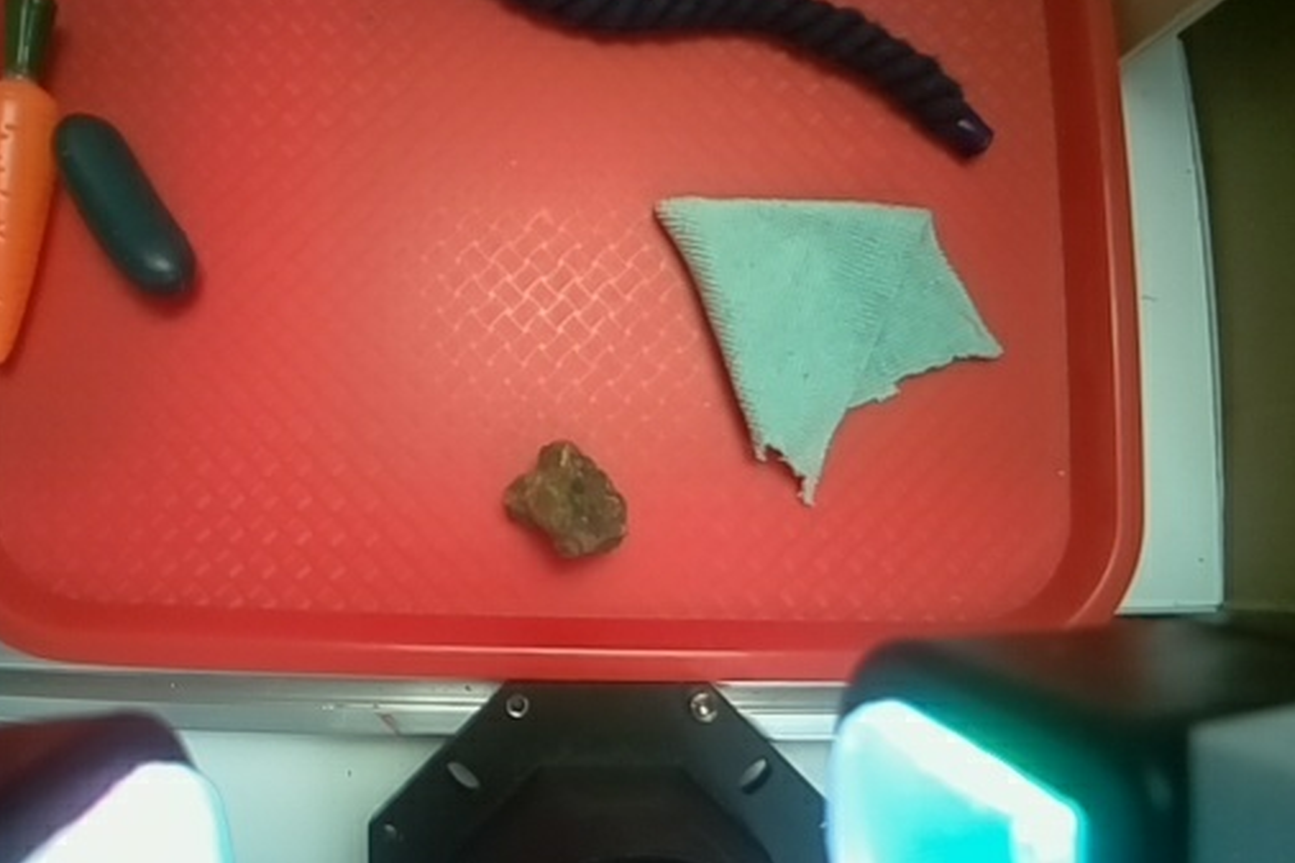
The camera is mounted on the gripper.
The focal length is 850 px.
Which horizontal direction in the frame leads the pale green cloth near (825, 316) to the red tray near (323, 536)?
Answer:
left
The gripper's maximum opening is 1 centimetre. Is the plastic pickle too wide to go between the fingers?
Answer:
yes
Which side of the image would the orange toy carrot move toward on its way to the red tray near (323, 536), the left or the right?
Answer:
right
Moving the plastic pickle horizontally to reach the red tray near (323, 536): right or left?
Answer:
right
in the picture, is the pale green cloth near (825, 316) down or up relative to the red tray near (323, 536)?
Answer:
up
